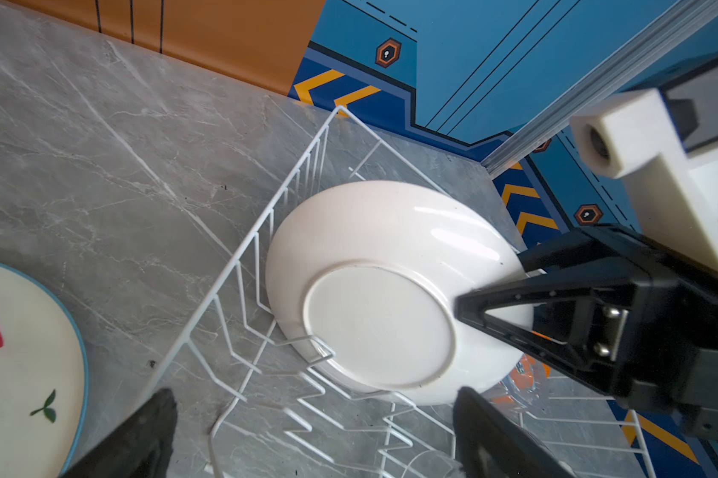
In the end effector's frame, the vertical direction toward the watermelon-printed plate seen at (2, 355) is down.
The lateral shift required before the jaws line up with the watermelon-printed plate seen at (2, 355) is 20.9 centimetres left.
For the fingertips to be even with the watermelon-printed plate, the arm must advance 8.1 centimetres.
